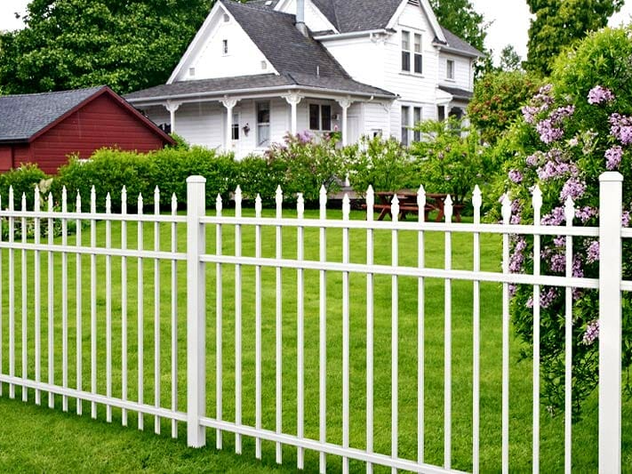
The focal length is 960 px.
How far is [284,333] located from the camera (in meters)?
9.89

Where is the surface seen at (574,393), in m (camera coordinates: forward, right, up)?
(5.74, 1.54, -0.93)

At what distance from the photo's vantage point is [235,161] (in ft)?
76.4

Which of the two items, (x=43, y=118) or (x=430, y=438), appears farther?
(x=43, y=118)

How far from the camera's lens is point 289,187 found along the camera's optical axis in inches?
908

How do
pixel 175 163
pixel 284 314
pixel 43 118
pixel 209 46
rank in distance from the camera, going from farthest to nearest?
pixel 209 46 > pixel 43 118 > pixel 175 163 > pixel 284 314

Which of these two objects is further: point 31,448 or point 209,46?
point 209,46

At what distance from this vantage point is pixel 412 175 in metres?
22.8

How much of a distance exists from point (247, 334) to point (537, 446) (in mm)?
5470

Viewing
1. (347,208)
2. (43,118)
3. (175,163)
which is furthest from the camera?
(43,118)

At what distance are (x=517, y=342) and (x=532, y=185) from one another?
376 centimetres

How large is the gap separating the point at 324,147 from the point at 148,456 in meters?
18.5

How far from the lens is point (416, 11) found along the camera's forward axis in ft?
115

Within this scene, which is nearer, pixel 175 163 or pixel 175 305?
pixel 175 305

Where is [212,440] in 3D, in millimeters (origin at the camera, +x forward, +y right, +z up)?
(6239, -670, -1322)

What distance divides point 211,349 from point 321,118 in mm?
23978

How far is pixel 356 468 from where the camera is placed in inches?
227

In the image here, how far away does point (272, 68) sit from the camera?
3124 centimetres

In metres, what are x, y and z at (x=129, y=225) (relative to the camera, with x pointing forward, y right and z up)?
(20.99, -4.08, 0.25)

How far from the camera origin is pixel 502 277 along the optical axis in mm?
4541

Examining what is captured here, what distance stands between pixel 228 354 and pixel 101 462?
126 inches

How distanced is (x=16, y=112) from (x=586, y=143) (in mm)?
26444

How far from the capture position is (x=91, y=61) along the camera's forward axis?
41.0 metres
